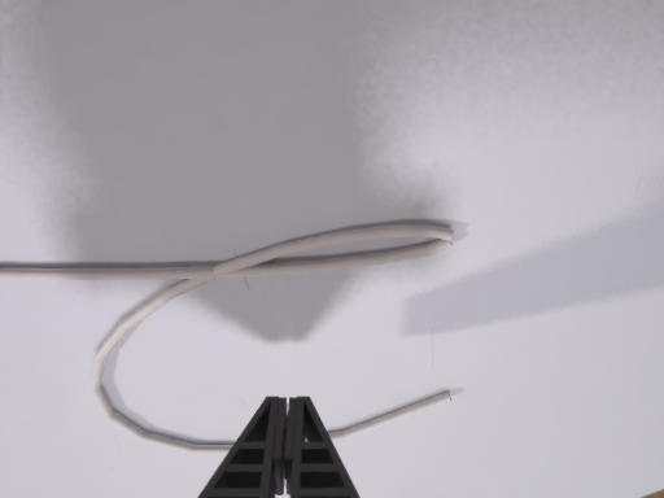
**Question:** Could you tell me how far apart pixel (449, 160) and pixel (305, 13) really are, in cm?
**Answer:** 4.6 cm.

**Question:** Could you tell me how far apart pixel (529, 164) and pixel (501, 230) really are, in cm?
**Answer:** 1.9 cm.

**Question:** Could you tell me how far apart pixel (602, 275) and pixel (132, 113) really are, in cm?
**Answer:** 12.8 cm.

